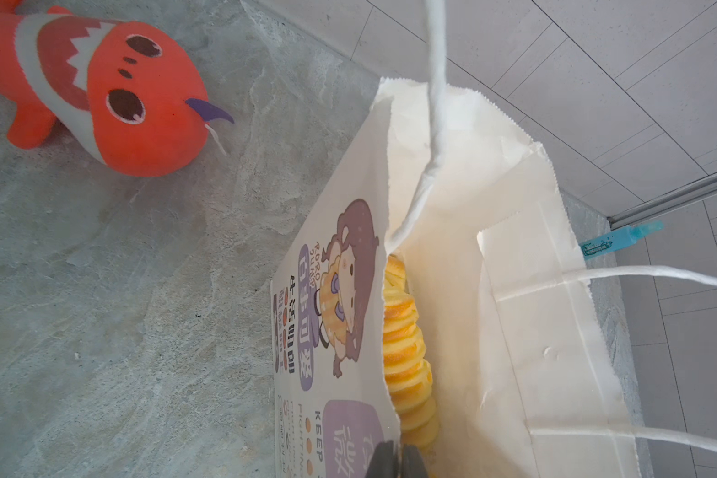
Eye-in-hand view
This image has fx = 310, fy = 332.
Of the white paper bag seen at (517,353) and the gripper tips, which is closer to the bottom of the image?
The gripper tips.
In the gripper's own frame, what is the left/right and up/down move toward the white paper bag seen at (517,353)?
Right by 3.4 inches, down by 1.9 inches.
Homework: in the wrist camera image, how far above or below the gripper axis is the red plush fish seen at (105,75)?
Up by 4.4 inches.
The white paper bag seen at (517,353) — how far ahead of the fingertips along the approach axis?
Approx. 4.0 inches.
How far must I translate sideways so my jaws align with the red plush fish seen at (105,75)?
Left by 8.5 inches.
